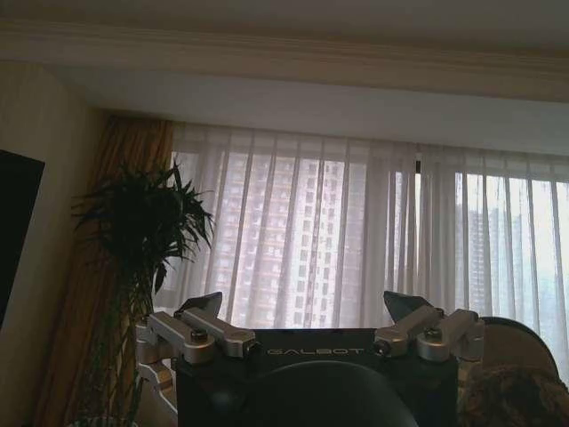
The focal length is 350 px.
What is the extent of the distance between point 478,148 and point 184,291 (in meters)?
2.446

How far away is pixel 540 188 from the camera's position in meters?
2.756

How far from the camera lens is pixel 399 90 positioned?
1939 mm

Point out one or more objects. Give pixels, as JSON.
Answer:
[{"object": "window", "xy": [300, 305]}]

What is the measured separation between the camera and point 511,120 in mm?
2141

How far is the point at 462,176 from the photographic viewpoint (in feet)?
9.171

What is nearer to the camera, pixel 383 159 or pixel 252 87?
pixel 252 87

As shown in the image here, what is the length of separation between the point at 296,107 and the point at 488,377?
5.999 feet

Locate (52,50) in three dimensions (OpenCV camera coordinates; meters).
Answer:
(-1.363, -0.975, 2.018)

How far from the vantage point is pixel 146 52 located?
200.1 centimetres

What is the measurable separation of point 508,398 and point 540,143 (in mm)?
1763

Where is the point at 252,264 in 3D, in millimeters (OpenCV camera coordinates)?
(-255, 347, 2616)

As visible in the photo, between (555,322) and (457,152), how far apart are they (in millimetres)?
1434

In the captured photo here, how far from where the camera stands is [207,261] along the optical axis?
2.642 metres

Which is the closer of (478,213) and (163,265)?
(163,265)

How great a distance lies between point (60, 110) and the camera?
2.264 meters

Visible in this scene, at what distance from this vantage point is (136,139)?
2.704m
